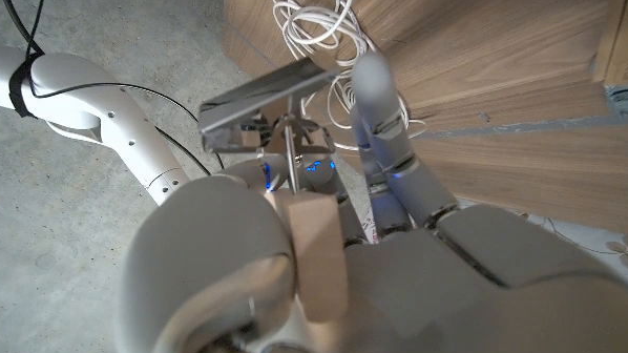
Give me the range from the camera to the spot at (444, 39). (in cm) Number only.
30.4

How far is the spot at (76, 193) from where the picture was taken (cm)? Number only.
66.8

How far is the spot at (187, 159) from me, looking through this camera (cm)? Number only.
77.8

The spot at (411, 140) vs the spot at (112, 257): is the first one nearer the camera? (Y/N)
Y

